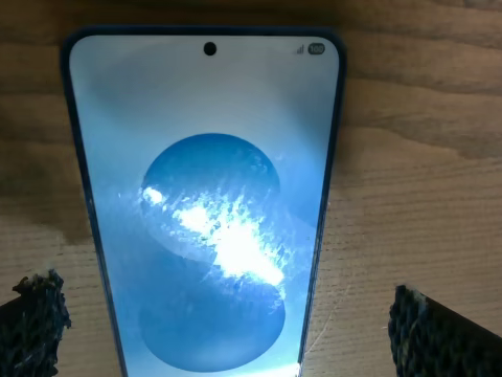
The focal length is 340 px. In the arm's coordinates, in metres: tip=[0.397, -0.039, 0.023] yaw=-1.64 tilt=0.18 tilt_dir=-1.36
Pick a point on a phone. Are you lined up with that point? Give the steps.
Phone: pixel (203, 104)
Where the gripper would land: (217, 257)
Error right in the image ≈ -0.004 m
Error up in the image ≈ 0.053 m
Image right, in the arm's axes = (cos(yaw), sin(yaw)) = (cos(-1.64), sin(-1.64)) = (-0.069, -0.998)
Image up, in the arm's axes = (-sin(yaw), cos(yaw)) = (0.998, -0.069)
Move = error right × image right + error up × image up = -0.004 × (-0.069, -0.998) + 0.053 × (0.998, -0.069) = (0.053, 0.000) m
Goal = tip + move = (0.397, -0.039) + (0.053, 0.000) = (0.450, -0.039) m
Distance to move = √(0.053² + 0.000²) = 0.053 m
Lined up (within 0.02 m)? 0.053 ≥ 0.02, so no
